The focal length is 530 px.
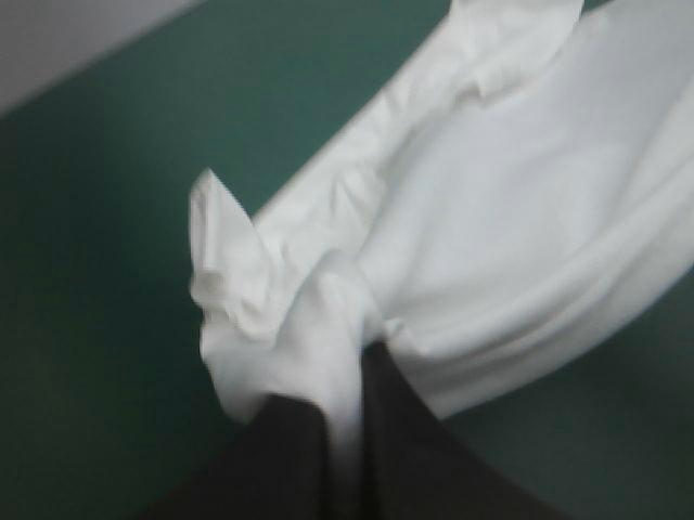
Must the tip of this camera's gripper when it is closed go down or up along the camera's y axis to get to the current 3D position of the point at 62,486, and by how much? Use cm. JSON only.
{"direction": "down", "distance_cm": 16.6}

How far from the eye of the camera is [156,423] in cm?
43.4

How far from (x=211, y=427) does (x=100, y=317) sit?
5.64 inches

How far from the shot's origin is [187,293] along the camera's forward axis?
1.566ft

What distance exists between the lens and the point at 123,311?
476mm

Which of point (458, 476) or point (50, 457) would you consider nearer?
point (458, 476)

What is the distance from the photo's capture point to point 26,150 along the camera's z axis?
0.555m

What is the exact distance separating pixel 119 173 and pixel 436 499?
0.533 metres

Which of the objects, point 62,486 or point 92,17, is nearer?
point 62,486

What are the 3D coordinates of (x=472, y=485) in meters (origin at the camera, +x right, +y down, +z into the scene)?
(0.016, 0.030, 0.065)

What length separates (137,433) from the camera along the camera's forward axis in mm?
433

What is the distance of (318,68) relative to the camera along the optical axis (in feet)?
1.842

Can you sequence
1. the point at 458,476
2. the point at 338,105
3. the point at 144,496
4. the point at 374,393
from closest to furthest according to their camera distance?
1. the point at 458,476
2. the point at 374,393
3. the point at 144,496
4. the point at 338,105

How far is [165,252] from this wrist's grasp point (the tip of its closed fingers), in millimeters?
410

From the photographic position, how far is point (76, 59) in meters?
0.585

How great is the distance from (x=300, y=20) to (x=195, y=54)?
120mm

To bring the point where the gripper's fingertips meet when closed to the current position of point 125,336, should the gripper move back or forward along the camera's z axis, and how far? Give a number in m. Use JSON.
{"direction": "forward", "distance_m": 0.347}

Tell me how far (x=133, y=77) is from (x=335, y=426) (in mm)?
571

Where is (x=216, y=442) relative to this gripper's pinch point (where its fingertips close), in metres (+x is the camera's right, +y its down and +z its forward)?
(-0.101, 0.133, 0.304)

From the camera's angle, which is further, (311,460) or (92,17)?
(92,17)

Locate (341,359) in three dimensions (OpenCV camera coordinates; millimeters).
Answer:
(0, 24, 100)

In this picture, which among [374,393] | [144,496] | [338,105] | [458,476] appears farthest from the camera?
[338,105]

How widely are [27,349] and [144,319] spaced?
103mm

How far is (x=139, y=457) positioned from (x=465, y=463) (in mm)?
422

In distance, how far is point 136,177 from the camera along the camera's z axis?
0.530 m

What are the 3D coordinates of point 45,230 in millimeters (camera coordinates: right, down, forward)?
(-283, -3, 516)

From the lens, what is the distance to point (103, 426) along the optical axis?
1.435 ft
